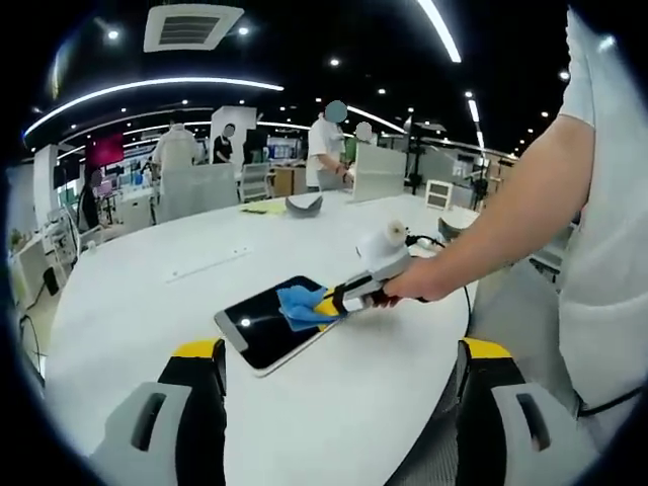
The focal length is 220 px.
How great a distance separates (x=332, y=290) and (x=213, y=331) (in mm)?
233

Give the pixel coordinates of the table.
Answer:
(132, 304)

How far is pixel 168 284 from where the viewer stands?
405 mm

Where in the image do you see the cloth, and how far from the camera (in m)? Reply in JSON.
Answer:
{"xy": [300, 304], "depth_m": 0.372}

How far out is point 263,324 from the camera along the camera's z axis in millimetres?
341

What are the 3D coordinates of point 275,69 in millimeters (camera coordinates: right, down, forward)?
(-1208, -3529, 3010)

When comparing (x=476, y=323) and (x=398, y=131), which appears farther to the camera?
(x=398, y=131)

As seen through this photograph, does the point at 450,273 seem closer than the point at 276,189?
Yes

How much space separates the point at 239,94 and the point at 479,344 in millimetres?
5895

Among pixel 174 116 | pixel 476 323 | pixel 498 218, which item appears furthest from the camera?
pixel 174 116

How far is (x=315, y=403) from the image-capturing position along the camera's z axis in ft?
0.73

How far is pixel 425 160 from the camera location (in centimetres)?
546.2

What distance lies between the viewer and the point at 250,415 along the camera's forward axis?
7.46 inches

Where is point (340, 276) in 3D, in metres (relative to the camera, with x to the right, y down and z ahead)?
(0.009, 0.068, 0.513)

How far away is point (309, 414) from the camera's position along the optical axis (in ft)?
0.67

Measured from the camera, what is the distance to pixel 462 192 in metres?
4.21

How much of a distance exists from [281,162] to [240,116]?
1826mm

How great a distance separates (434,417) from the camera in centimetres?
19.5

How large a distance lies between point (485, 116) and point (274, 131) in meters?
5.57
